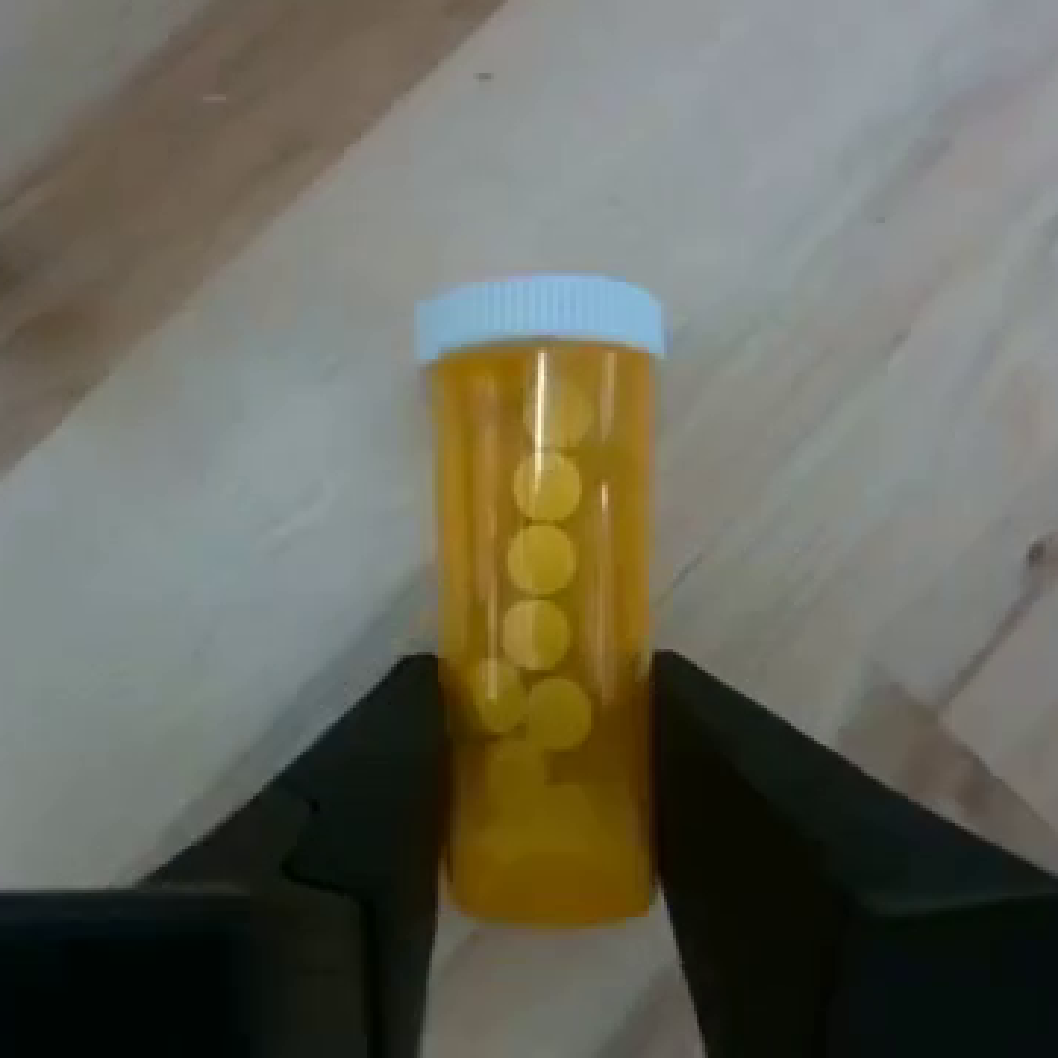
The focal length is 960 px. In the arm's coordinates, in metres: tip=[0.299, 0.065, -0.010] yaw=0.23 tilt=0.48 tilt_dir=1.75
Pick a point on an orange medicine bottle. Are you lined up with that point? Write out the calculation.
Orange medicine bottle: pixel (539, 342)
Going straight down, the gripper lands at: (535, 704)
Offset right in the picture ≈ -0.002 m
Offset up in the picture ≈ 0.035 m
Picture right, in the arm's axes = (cos(yaw), sin(yaw)) = (cos(0.23), sin(0.23)) = (0.974, 0.228)
Picture up, in the arm's axes = (-sin(yaw), cos(yaw)) = (-0.228, 0.974)
Move = offset right × picture right + offset up × picture up = -0.002 × (0.974, 0.228) + 0.035 × (-0.228, 0.974) = (-0.010, 0.034) m
Target = tip + move = (0.299, 0.065) + (-0.010, 0.034) = (0.289, 0.099) m
Distance to move = √((-0.010)² + 0.034²) = 0.035 m
Lined up (within 0.02 m)? 0.035 ≥ 0.02, so no
